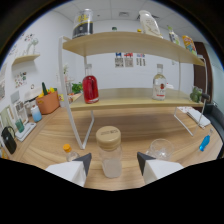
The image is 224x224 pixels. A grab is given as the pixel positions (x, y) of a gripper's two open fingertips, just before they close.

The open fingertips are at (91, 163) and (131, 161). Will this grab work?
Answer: No

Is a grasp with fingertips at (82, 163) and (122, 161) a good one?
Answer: No

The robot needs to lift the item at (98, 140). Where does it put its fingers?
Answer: [[92, 148], [127, 145]]

